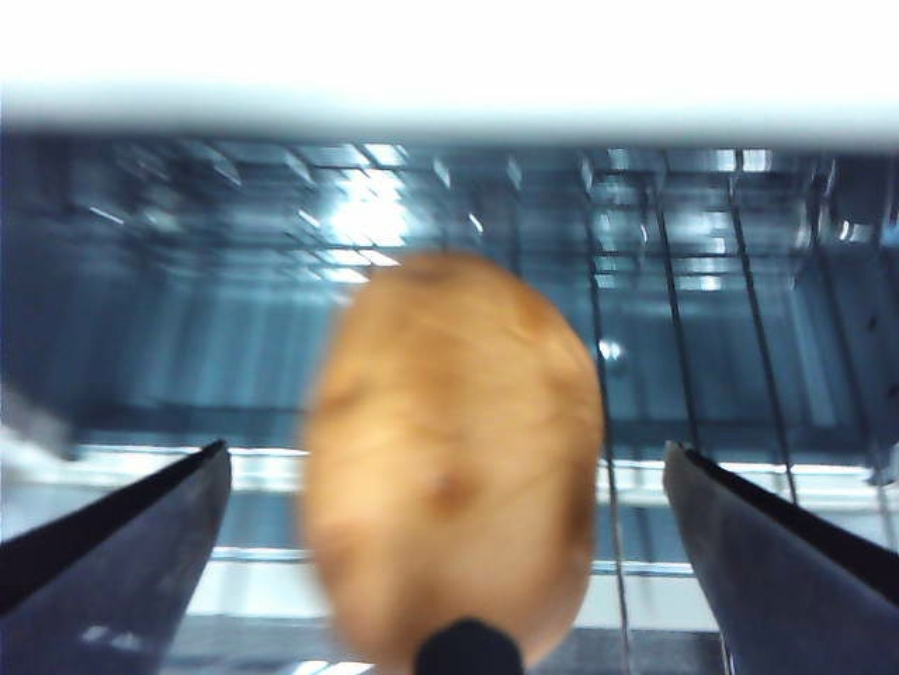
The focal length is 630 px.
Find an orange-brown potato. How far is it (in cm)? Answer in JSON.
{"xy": [454, 439], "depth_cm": 11.1}
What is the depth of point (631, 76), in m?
0.12
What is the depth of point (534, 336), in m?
0.13
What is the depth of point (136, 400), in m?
0.21
